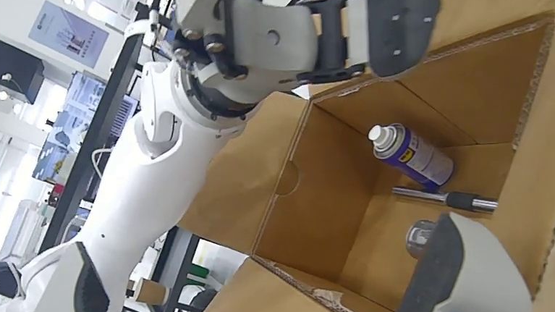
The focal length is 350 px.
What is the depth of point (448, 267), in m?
0.085
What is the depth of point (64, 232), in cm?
85.0
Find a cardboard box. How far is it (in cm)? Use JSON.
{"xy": [511, 88], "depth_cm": 28.2}
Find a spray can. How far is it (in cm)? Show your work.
Location: (402, 149)
Edges: (399, 170), (420, 137)
Apparent span = sqrt((420 - 399)^2 + (170 - 137)^2) = 39 px
Real span: about 4.3 cm
Distance = focal length * real span / apparent span = 350 * 4.3 / 39 = 38.6 cm
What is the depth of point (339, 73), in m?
0.212
